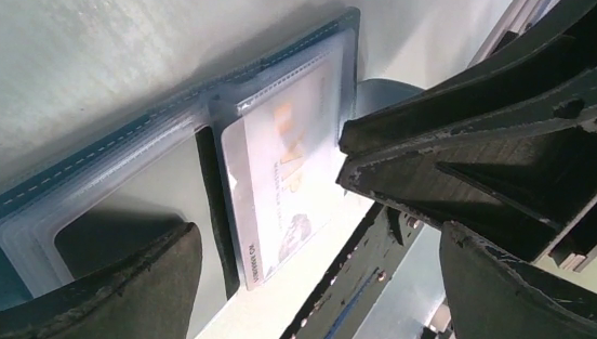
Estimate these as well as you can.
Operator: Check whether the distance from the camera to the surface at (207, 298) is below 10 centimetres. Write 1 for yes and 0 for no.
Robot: 0
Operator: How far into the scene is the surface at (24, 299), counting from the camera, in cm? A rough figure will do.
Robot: Maybe 12 centimetres.
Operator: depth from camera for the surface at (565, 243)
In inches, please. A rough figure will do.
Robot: The camera is 7 inches from the surface at (565, 243).
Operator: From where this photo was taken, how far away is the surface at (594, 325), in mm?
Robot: 65 millimetres or so.
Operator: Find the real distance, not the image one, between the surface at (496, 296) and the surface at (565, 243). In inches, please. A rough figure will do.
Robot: approx 4 inches
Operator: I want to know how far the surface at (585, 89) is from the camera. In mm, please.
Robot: Its depth is about 145 millimetres.
